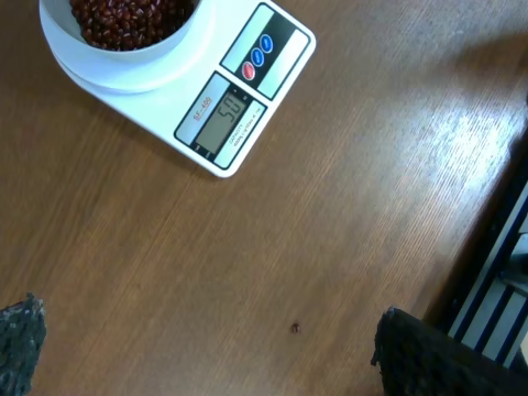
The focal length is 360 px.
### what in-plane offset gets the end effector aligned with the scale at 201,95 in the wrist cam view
Left 12 millimeters, up 17 millimeters

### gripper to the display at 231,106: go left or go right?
Right

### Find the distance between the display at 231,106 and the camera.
About 309 millimeters

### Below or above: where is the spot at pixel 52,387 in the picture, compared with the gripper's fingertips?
Below

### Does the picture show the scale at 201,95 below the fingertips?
No

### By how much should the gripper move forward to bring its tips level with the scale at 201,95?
About 242 millimeters

